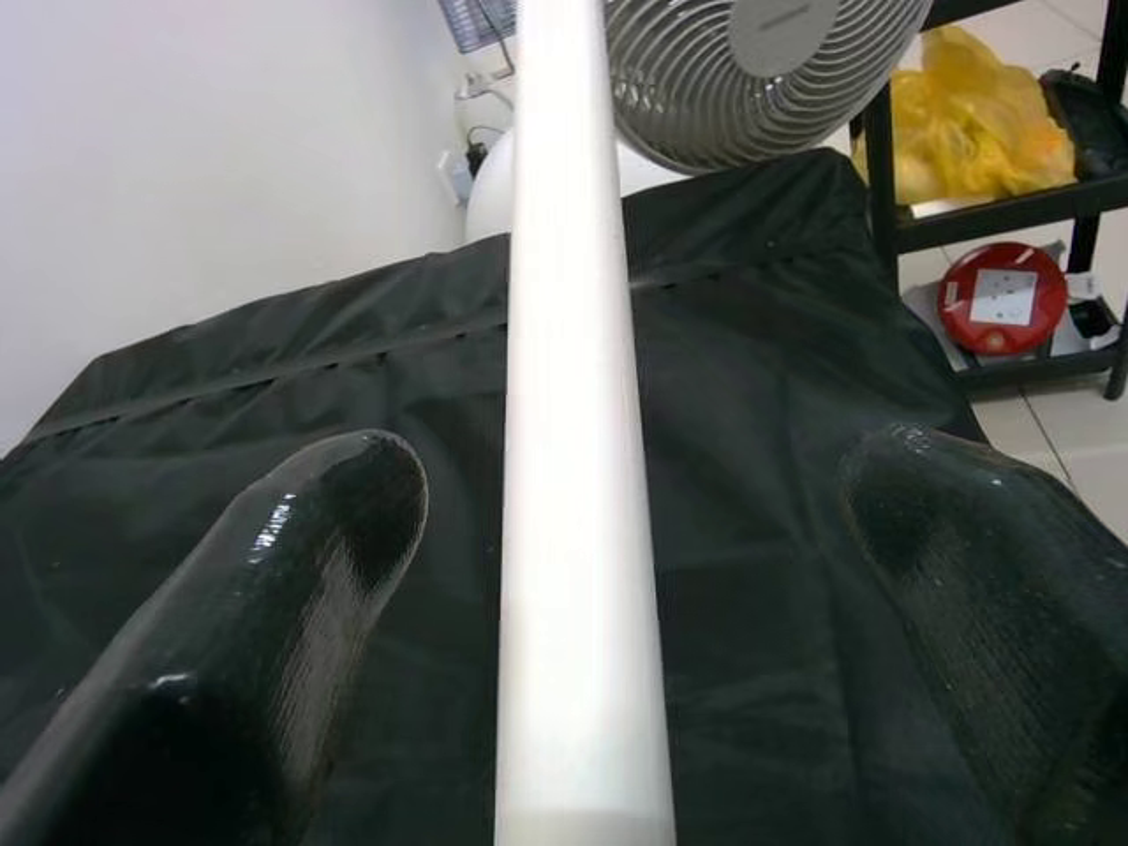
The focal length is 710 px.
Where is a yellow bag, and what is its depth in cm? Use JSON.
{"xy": [977, 133], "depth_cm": 87.4}
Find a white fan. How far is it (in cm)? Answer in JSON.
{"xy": [723, 83], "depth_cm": 47.6}
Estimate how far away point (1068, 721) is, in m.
0.061
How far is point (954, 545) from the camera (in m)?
0.078
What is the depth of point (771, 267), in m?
0.393
